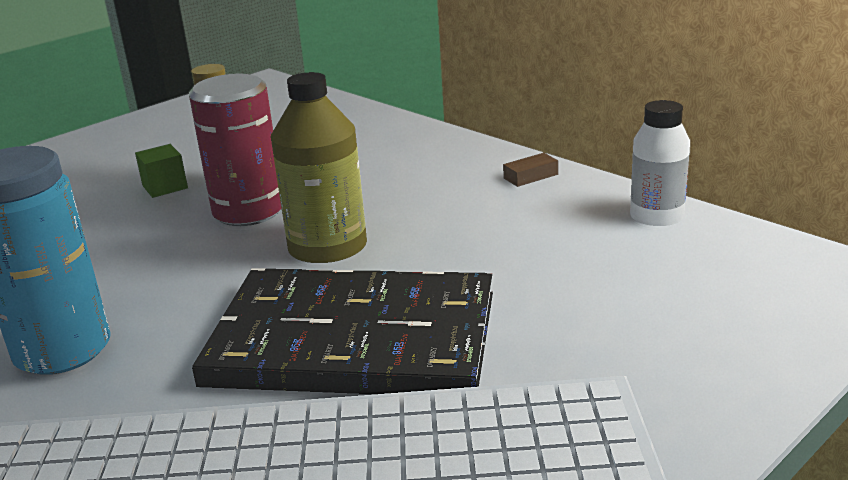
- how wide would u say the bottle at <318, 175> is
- About 0.065 meters.
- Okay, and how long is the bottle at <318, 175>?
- About 0.152 meters.
